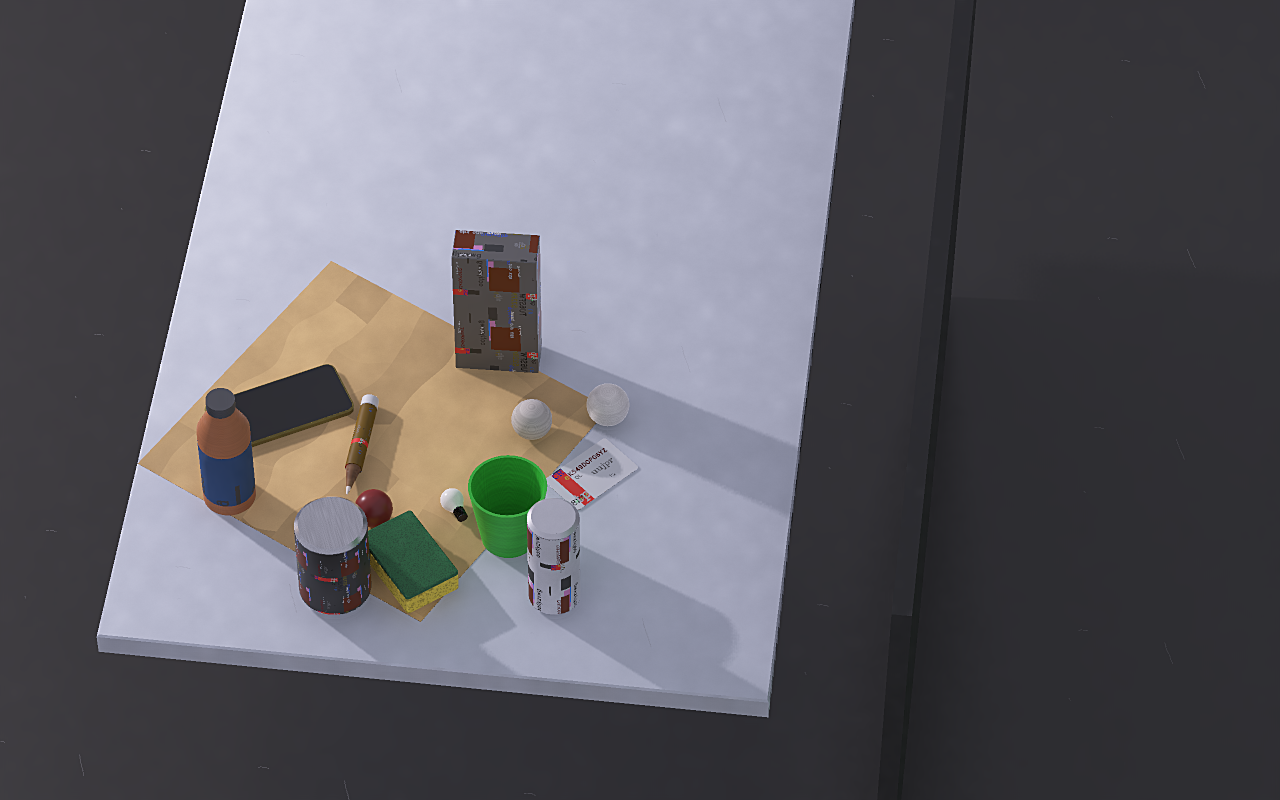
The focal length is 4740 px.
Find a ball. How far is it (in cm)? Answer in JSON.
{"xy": [607, 404], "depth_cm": 495.9}
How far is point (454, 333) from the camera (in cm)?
499.7
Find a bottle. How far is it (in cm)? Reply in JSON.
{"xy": [225, 455], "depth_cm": 483.8}
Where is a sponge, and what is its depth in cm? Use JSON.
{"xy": [410, 562], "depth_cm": 483.9}
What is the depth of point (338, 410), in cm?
499.3
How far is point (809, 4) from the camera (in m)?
5.38
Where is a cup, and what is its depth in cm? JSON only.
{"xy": [505, 502], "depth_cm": 490.0}
